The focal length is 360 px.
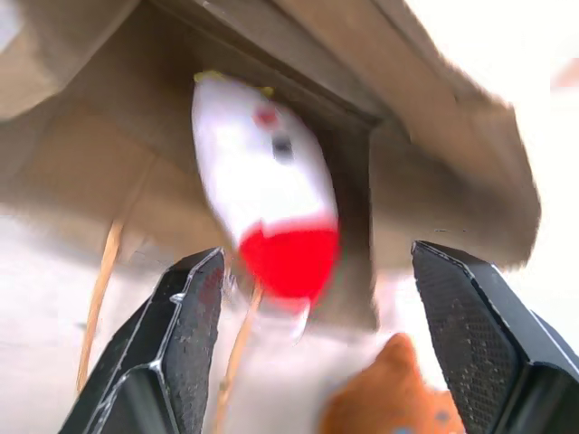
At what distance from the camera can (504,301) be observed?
6.7 cm

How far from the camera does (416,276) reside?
105 millimetres

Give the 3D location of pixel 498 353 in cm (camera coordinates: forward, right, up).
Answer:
(6.2, 3.8, -2.4)

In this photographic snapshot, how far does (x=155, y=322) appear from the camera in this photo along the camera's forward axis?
67 mm

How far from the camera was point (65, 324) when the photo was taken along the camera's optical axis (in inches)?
6.06

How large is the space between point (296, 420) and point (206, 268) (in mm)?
135

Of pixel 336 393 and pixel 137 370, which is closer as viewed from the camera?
pixel 137 370

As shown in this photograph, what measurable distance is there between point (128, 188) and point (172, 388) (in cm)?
13.3

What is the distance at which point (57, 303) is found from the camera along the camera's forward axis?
15.4 centimetres

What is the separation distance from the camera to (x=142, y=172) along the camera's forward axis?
0.588 feet

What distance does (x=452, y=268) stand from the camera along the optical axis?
0.080 metres

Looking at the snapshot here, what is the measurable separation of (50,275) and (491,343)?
6.58 inches

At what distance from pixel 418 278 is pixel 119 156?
0.148 meters

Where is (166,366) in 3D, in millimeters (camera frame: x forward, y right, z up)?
(61, -20, -26)

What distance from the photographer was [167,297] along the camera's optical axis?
7.2cm

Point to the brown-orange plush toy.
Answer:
[398, 398]

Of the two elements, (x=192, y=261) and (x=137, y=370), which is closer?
(x=137, y=370)
